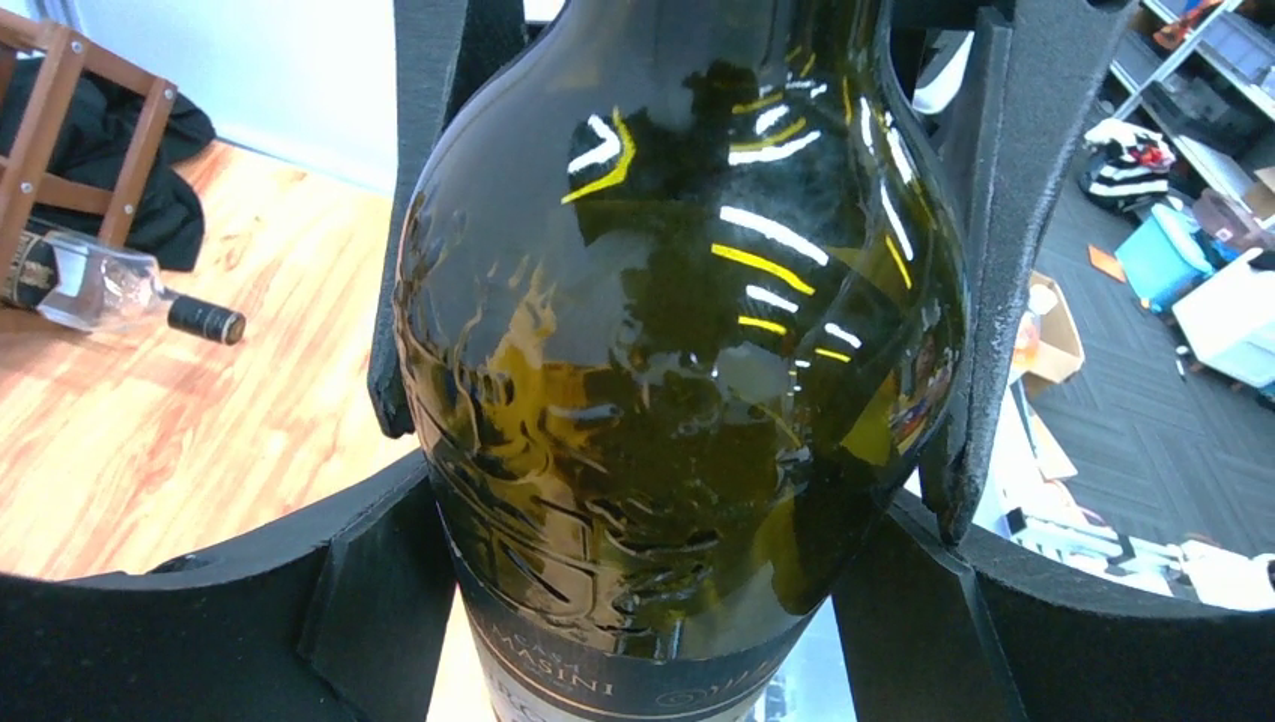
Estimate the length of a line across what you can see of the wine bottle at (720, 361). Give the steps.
Real size: about 6.7 cm
Edge pixels: (402, 361), (961, 361)
Size in the image = 961 - 402 = 559 px
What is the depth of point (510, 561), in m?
0.08
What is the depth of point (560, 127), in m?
0.07
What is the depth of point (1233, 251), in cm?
312.2
